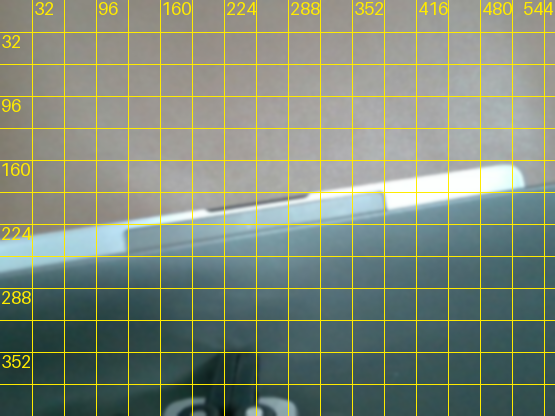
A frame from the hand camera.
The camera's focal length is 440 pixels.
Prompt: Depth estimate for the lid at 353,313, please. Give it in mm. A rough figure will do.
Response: about 159 mm

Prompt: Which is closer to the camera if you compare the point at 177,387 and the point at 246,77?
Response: the point at 177,387

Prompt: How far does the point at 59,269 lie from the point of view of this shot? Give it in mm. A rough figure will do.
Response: about 141 mm

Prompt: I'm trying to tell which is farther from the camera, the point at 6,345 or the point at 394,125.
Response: the point at 394,125

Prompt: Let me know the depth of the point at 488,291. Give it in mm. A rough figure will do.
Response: about 166 mm

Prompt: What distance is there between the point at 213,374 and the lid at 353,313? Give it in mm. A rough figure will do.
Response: about 54 mm

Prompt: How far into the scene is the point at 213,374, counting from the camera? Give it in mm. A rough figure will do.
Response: about 147 mm

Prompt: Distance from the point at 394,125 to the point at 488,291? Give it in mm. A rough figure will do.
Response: about 112 mm

